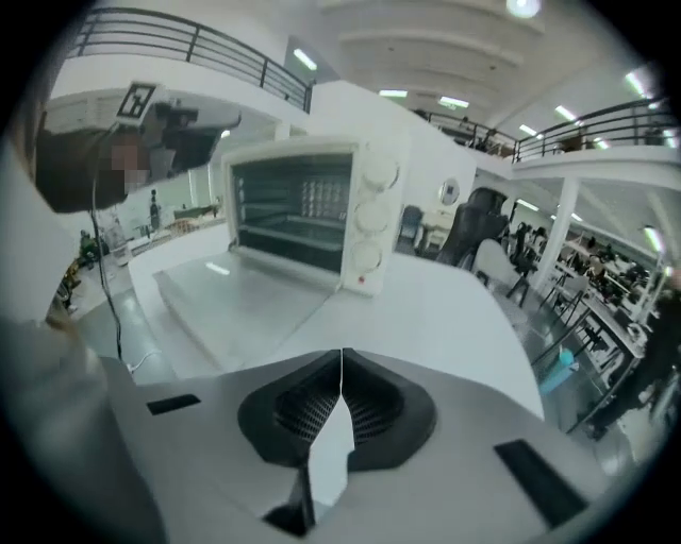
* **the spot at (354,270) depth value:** 28 cm
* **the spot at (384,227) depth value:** 23 cm
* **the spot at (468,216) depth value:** 91 cm
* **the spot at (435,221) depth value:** 285 cm
